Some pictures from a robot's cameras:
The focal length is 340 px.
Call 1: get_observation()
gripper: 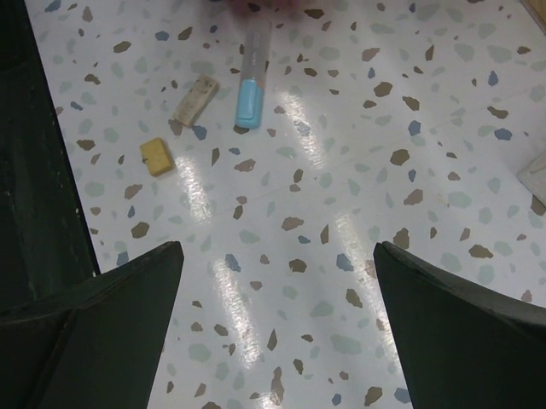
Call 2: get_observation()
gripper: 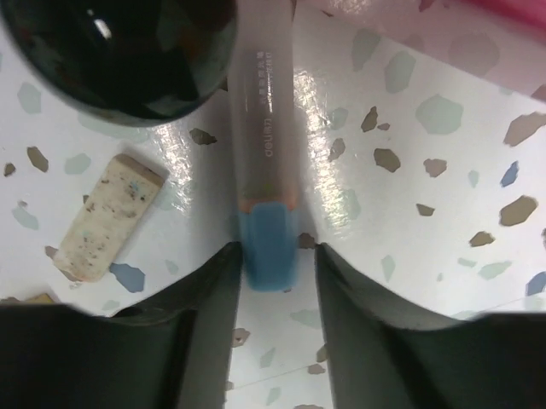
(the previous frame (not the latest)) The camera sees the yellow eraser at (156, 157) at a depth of 32 cm.
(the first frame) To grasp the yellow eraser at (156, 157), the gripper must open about 3 cm.
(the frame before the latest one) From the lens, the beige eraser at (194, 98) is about 33 cm away.
